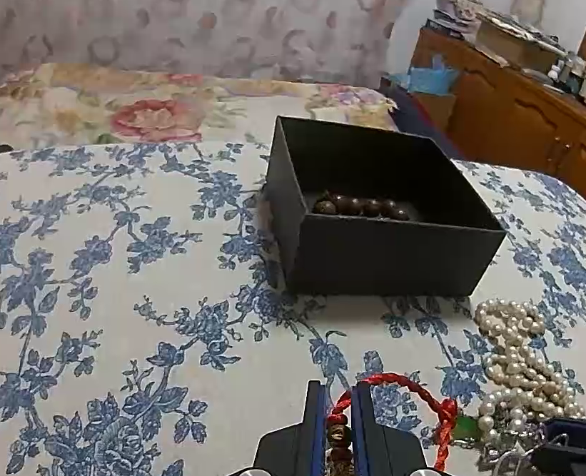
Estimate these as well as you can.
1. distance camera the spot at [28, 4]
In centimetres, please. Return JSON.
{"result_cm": 152.3}
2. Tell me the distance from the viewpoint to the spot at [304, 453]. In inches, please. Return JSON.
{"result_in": 3.4}
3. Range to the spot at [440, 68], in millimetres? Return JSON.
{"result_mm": 1970}
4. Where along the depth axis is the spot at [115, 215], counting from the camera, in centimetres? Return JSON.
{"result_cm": 28.6}
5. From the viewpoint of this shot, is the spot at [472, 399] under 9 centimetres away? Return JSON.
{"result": false}
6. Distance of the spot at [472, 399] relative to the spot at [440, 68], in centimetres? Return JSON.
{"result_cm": 208.3}
